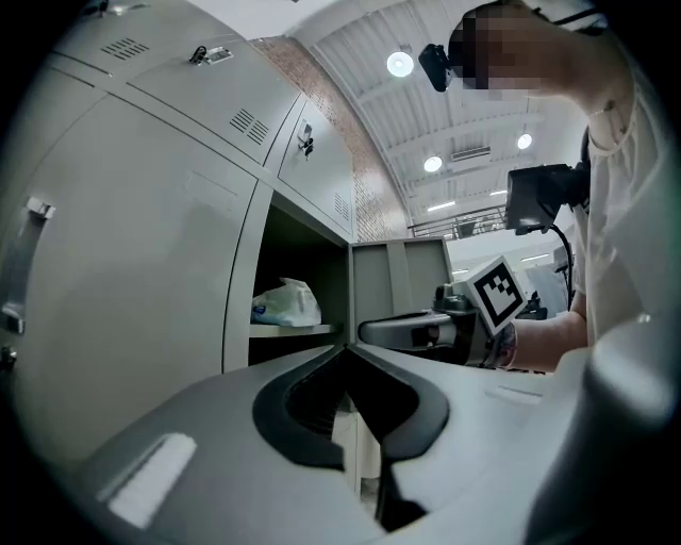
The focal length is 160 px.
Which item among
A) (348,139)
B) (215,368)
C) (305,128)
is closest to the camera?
(215,368)

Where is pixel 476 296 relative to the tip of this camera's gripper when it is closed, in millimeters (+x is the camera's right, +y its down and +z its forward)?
(125, -28, 20)

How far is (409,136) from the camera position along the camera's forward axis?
3.440 m

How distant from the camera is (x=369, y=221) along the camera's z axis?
187.9 cm

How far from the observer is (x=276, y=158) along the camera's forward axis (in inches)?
9.70

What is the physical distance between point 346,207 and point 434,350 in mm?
421

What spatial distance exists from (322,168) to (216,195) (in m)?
0.308

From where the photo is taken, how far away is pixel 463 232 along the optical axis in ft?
13.877

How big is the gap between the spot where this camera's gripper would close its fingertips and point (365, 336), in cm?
7.8

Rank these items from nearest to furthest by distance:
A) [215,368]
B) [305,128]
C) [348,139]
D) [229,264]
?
[215,368], [229,264], [305,128], [348,139]

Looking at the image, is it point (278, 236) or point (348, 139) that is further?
point (348, 139)

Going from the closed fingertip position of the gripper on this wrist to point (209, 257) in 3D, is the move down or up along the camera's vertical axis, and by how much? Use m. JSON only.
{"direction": "up", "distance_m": 0.068}

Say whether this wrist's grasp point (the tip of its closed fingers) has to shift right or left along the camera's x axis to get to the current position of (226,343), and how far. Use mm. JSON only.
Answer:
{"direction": "left", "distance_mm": 131}

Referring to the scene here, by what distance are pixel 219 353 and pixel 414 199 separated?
634.1 cm

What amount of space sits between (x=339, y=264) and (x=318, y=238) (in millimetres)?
98

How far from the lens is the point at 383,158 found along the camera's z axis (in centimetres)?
390.7

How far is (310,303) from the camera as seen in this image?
309 millimetres

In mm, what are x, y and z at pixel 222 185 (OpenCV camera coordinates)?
(-149, -108, 163)

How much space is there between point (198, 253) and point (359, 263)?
347 millimetres

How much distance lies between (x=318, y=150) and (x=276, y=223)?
0.824ft

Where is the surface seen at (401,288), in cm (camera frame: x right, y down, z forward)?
(14.5, 4.3, 36.6)

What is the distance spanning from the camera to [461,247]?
3913 mm

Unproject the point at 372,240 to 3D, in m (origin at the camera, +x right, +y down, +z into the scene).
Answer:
(0.386, -0.368, 1.880)

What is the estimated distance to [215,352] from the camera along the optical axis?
13.0cm

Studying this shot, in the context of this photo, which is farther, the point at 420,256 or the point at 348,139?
the point at 348,139

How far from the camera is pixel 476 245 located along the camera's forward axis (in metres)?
3.708

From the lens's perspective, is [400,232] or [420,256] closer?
[420,256]
